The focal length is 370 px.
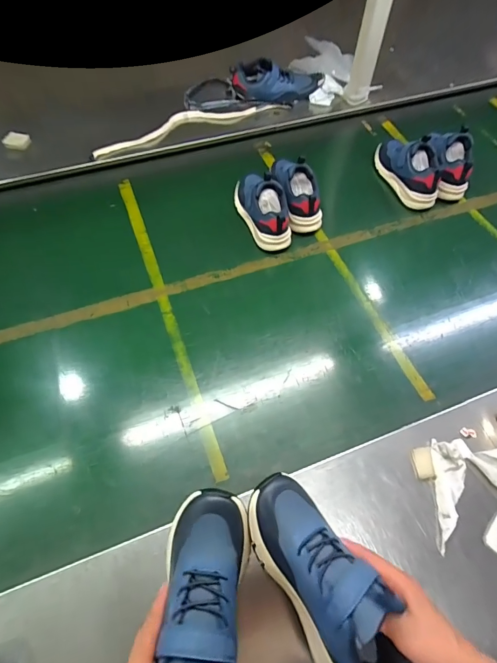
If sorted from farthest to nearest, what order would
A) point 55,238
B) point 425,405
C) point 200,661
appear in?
point 55,238
point 425,405
point 200,661

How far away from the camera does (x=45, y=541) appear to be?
47.7 centimetres

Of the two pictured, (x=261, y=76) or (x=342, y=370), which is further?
(x=261, y=76)

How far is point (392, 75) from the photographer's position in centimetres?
106.1

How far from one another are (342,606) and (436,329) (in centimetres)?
48.0

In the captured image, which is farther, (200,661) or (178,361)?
(178,361)

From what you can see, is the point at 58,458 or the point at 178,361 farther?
the point at 178,361

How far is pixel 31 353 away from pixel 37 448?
0.153 m

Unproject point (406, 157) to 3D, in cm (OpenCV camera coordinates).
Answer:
(32.7, -35.9, 76.6)

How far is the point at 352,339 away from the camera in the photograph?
64.3 cm

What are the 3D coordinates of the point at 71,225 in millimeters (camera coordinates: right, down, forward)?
(-369, -220, 771)

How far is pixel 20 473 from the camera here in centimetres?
52.3

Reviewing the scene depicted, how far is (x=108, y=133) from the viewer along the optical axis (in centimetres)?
93.5

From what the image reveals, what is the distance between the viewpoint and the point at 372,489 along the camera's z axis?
0.501m

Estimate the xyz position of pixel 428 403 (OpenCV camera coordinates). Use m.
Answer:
(0.287, 0.115, 0.591)

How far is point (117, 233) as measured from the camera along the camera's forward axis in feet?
2.515

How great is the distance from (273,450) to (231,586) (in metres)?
0.219

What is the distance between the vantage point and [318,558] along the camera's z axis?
1.130 ft

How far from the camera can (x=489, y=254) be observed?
743 mm

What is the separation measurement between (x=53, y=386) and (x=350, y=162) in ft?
2.964

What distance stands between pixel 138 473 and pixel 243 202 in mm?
544

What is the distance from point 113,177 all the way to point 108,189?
0.044 m

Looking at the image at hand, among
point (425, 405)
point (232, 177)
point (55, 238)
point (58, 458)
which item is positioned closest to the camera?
point (58, 458)
